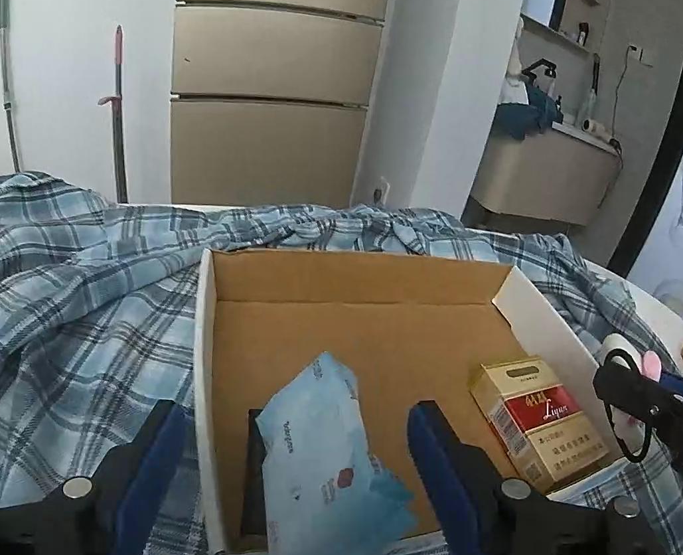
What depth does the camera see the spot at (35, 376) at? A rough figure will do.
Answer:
It's 16 centimetres away.
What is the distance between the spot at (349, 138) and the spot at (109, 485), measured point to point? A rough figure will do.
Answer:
Around 112 centimetres.
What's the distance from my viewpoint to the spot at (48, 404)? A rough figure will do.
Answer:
I'd estimate 16 centimetres.
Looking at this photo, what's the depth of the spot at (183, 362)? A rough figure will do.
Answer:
22 centimetres, roughly.
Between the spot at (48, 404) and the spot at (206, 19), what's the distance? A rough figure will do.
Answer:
Around 95 centimetres, point to point.
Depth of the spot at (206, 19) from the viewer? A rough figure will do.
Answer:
I'd say 80 centimetres.
